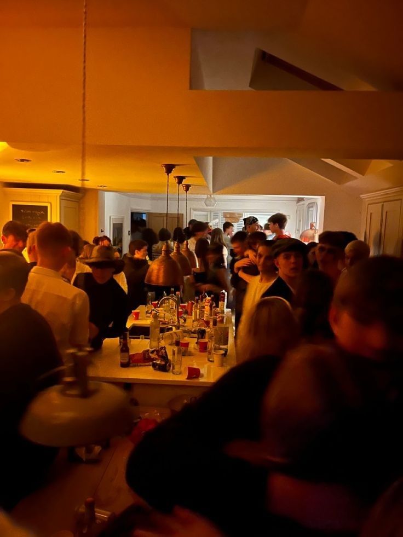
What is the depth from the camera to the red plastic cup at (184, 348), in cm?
348.2
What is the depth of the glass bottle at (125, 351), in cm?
304.9
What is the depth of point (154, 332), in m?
3.506
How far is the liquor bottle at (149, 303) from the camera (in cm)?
472.3
